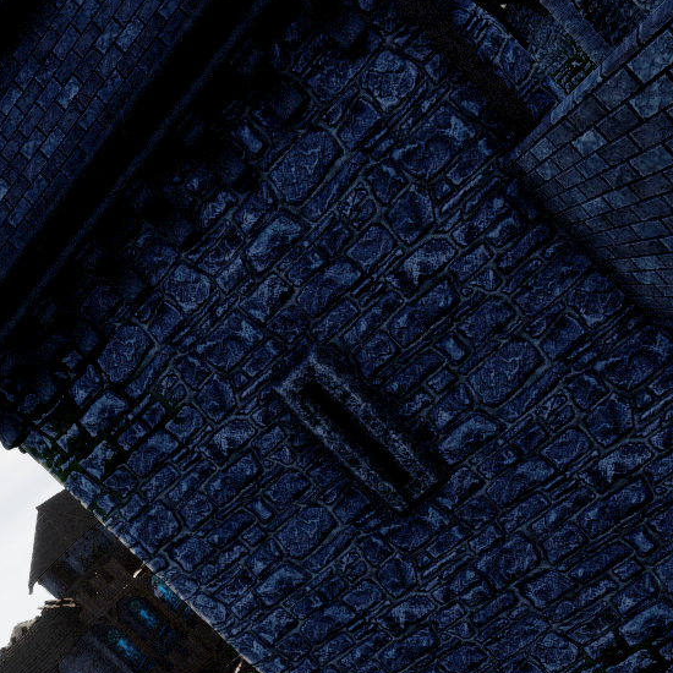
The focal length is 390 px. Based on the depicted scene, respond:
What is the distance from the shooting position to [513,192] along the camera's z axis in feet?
15.4

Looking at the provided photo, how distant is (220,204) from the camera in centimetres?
504

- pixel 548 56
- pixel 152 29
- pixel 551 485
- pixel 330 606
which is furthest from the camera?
pixel 548 56

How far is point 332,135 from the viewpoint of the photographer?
482 centimetres

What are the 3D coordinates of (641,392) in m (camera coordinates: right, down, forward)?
(3.74, 0.69, 4.84)

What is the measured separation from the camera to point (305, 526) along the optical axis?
18.0 feet

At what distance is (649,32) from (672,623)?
6829 mm

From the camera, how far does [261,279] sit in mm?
5108

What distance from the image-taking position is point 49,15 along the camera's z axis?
4487mm

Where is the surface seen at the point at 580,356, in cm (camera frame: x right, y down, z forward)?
(300, 26, 486)

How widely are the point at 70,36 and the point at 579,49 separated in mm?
19160

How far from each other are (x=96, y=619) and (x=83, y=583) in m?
5.74

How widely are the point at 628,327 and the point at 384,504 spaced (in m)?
3.76

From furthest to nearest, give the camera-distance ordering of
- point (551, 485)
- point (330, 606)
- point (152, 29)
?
point (330, 606), point (551, 485), point (152, 29)

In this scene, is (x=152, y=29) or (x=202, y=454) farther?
(x=202, y=454)

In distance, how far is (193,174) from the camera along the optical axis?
503 cm

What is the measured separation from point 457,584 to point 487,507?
1.25 metres

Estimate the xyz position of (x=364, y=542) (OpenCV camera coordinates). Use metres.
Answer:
(0.39, 2.93, 5.43)

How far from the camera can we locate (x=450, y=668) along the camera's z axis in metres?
5.54

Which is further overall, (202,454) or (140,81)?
(202,454)

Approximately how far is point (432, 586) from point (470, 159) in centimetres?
566

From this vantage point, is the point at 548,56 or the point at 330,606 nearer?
the point at 330,606

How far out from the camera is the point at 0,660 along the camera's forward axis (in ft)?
95.2
